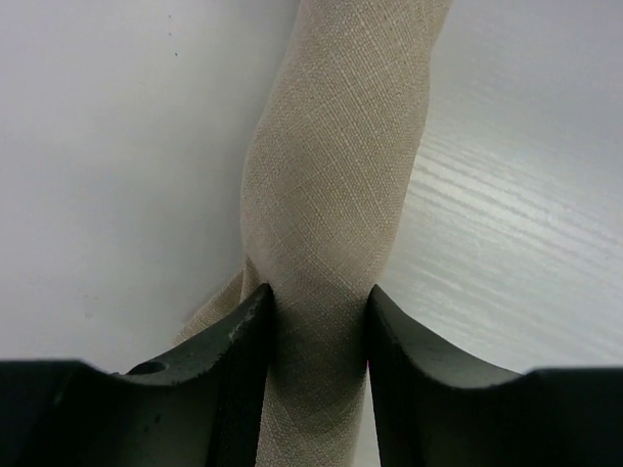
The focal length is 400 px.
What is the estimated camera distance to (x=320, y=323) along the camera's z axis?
12.1 centimetres

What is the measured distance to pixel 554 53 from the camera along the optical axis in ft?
0.465

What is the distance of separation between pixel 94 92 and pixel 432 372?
153 millimetres

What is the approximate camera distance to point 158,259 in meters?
0.157

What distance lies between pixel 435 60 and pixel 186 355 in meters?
0.129

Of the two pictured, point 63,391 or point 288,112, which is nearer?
point 63,391

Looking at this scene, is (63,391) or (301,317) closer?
(63,391)

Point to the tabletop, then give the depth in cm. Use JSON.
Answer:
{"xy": [90, 145], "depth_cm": 15.4}

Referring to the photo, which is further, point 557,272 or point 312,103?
point 557,272

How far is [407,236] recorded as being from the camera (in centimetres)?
15.1

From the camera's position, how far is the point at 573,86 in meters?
0.143

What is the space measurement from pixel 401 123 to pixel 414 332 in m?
0.063

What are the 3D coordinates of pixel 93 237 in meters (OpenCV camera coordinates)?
(-0.085, 0.002, 0.158)

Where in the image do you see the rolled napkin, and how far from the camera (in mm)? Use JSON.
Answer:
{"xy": [340, 176], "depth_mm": 117}

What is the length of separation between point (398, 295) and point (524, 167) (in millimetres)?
67

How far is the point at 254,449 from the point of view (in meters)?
0.106

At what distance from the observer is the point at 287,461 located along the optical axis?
12.7 centimetres

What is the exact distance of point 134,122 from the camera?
153mm

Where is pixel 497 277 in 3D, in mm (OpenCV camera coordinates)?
(71, 17, 151)
